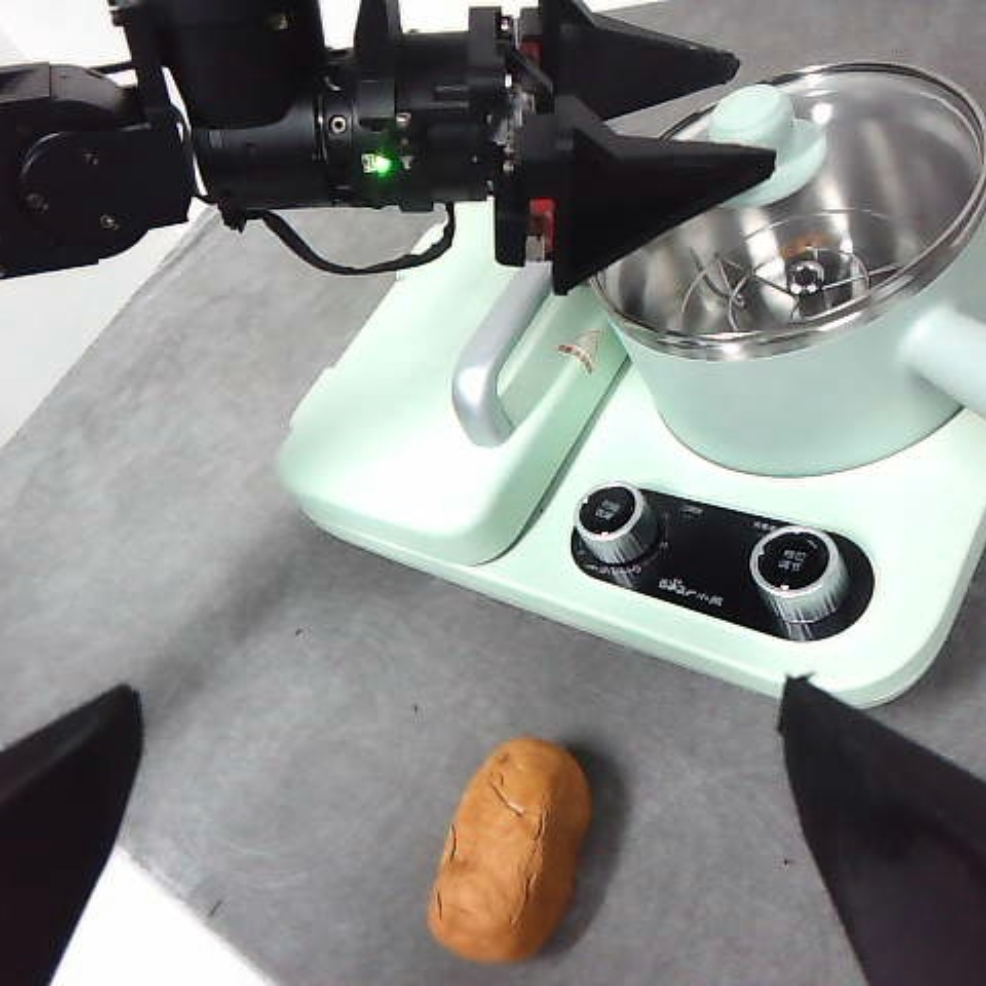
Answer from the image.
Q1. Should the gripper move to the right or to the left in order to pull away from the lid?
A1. left

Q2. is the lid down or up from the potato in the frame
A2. up

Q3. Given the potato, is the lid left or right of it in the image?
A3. right

